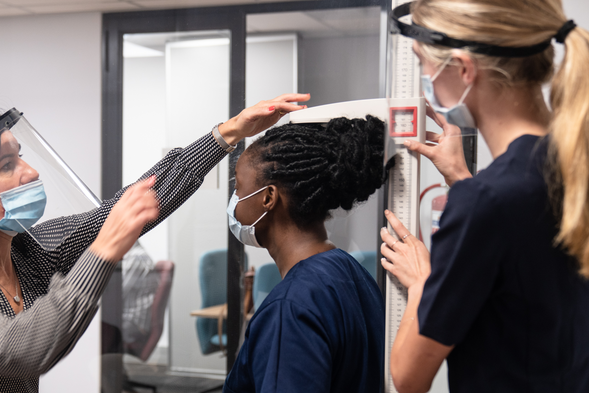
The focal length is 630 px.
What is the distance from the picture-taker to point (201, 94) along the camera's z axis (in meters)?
2.43

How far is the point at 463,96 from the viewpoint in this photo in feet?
3.12

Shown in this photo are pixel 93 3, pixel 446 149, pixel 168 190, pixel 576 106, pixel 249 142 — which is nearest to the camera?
pixel 576 106

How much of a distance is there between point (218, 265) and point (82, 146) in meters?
0.76

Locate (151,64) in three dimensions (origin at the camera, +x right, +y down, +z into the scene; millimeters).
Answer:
(-598, -548, 2619)

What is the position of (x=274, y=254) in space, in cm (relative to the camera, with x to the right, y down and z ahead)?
(-4, 12, 133)

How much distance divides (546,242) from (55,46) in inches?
89.2

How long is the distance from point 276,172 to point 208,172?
1.27 feet

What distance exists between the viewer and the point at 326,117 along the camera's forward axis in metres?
1.39

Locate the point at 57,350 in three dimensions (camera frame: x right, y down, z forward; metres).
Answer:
(-0.41, 0.26, 1.05)

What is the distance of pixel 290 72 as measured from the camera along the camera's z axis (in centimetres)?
236

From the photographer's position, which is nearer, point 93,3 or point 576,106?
point 576,106

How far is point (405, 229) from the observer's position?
4.14ft

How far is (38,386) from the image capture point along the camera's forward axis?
4.34 ft

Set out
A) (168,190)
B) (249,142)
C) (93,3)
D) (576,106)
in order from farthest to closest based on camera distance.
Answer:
(93,3) → (249,142) → (168,190) → (576,106)

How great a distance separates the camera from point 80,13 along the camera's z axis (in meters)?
2.58

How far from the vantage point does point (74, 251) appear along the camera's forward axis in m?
1.49

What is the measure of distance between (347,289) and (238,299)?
111 centimetres

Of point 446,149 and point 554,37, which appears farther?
point 446,149

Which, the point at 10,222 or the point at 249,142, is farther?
the point at 249,142

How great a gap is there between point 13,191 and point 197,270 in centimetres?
142

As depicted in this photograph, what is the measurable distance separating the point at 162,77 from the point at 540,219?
6.36 feet

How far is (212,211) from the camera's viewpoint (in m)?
2.60
